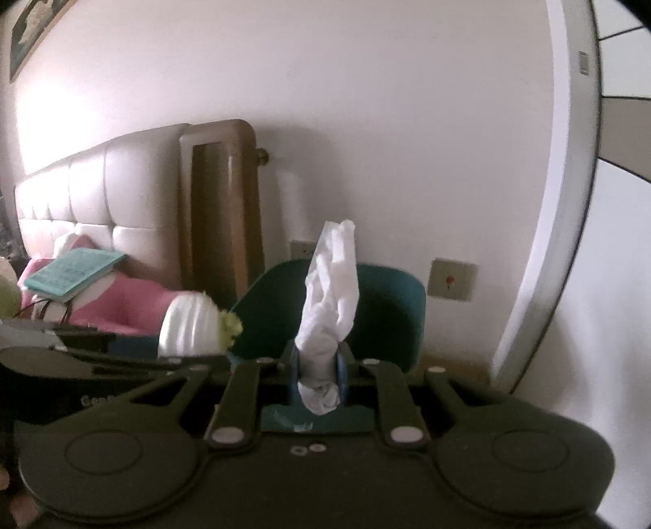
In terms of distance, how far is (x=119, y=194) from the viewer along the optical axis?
0.574 metres

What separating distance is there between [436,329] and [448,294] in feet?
0.296

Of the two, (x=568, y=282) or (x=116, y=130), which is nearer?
(x=568, y=282)

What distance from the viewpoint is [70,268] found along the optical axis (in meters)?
0.540

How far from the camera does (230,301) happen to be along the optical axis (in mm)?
626

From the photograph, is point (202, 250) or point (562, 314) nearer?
point (562, 314)

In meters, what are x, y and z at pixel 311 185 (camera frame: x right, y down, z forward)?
(-0.007, -0.176, 0.538)

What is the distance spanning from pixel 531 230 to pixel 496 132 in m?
0.179

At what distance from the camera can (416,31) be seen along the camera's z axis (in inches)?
12.83

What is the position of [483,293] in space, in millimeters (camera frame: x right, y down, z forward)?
(322, 23, 517)

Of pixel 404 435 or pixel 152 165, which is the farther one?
pixel 152 165

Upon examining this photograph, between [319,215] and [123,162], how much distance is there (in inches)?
17.95

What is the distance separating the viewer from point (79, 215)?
676 millimetres

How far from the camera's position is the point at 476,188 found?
16.95 inches

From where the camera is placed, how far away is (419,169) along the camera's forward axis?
454mm

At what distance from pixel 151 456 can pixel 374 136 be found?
506 millimetres

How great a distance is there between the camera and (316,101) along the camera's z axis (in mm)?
450

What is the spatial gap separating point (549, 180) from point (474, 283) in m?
0.241

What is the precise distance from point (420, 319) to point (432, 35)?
1.384 ft

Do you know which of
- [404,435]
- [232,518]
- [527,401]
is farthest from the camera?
[527,401]

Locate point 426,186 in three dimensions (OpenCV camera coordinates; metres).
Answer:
(0.186, -0.158, 0.464)

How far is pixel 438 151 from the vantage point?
0.426 m

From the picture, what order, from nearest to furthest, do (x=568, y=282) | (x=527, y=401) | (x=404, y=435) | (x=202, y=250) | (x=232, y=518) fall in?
(x=232, y=518), (x=404, y=435), (x=568, y=282), (x=527, y=401), (x=202, y=250)
